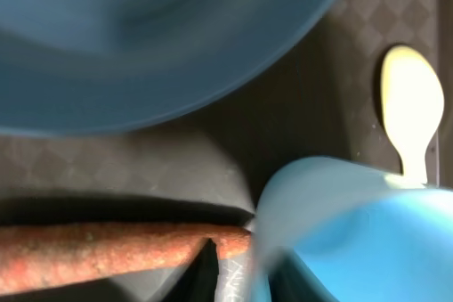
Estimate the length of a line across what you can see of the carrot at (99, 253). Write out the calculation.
Actual size ≈ 2.3 cm
Edge pixels: (96, 223), (102, 277)
Apparent size = √((102 − 96)² + (277 − 223)²) = 54 px
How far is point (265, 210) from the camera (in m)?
0.14
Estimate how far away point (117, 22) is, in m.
0.12
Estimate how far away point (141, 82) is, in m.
0.11
